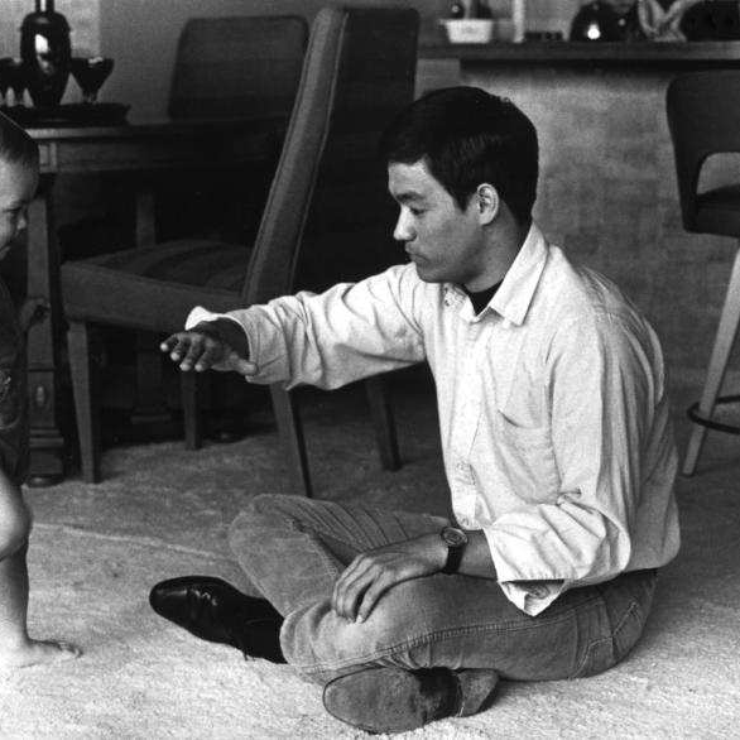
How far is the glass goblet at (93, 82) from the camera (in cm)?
378.3
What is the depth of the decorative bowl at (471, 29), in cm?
446.9
